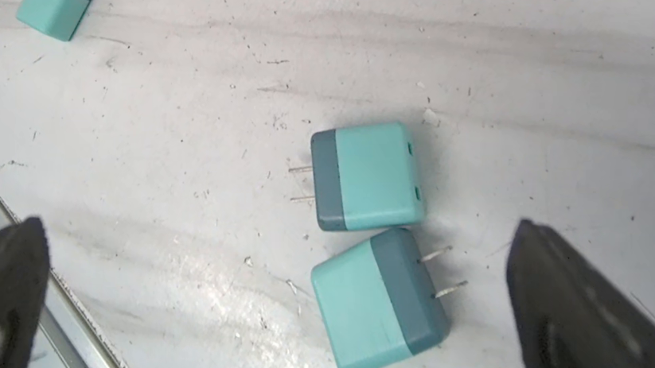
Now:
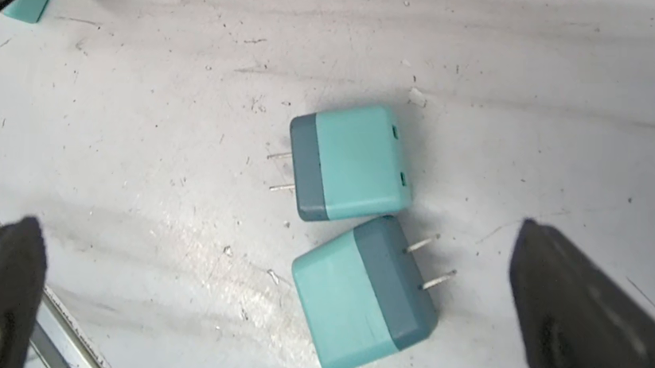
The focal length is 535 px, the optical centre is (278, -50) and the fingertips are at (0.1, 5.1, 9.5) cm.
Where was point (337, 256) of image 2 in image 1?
[354, 264]
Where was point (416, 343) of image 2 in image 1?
[429, 349]
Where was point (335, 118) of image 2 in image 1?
[354, 134]
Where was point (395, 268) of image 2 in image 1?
[410, 276]
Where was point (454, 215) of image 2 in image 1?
[465, 230]
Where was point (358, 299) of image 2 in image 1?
[374, 306]
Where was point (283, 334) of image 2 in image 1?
[301, 342]
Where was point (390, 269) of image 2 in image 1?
[405, 277]
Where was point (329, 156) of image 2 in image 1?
[348, 170]
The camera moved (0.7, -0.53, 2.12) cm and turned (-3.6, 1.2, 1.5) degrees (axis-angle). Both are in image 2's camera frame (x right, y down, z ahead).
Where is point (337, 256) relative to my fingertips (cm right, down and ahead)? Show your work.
Match in image 1: (354, 264)
Lens distortion: small
Without the rotation = (354, 264) rotated by (3.6, -1.2, -1.5) degrees = (348, 218)
Parallax in y = 218 - 256 = -38 px
Pixels from centre = 218 - (-50) = 268 px
Depth = (focal length · move down - pixels from centre · move ahead) / parallax = (535 · (-0.53) - 268 · 2.12) / (-38) = (-283.55 - 568.16) / (-38) = -851.71 / (-38) = 22.4 cm
Right of the camera ≈ 2.5 cm
Down from the camera ≈ 12.0 cm
Offset = (right, down, depth) - fingertips = (2.5, 12.0, 22.4) - (0.1, 5.1, 9.5) = (2.4, 6.9, 12.9) cm
Would closing now pinch that exact spot? no
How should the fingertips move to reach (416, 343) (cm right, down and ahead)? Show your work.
Match in image 1: (429, 349)
Lens distortion: small
Without the rotation = (429, 349) rotated by (3.6, -1.2, -1.5) degrees = (420, 293)
Parallax in y = 293 - 343 = -50 px
Pixels from centre = 293 - (-50) = 343 px
Depth = (focal length · move down - pixels from centre · move ahead) / parallax = (535 · (-0.53) - 343 · 2.12) / (-50) = (-283.55 - 727.16) / (-50) = -1010.71 / (-50) = 20.2 cm
Right of the camera ≈ 5.3 cm
Down from the camera ≈ 13.9 cm
Offset = (right, down, depth) - fingertips = (5.3, 13.9, 20.2) - (0.1, 5.1, 9.5) = (5.2, 8.8, 10.7) cm
Would closing now pinch that exact spot? no
